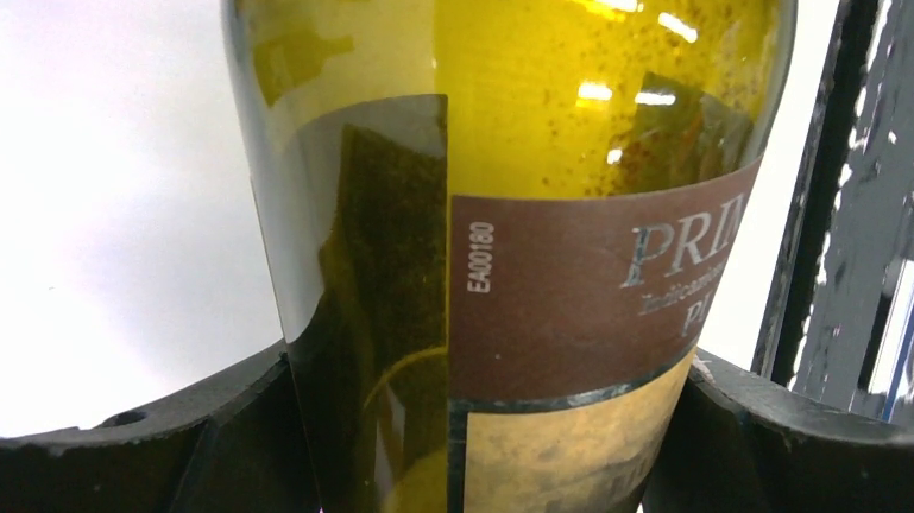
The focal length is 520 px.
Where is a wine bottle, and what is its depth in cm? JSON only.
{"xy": [508, 113], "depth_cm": 5.2}
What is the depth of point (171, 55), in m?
0.18
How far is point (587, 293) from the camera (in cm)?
6.0
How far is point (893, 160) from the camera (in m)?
0.24
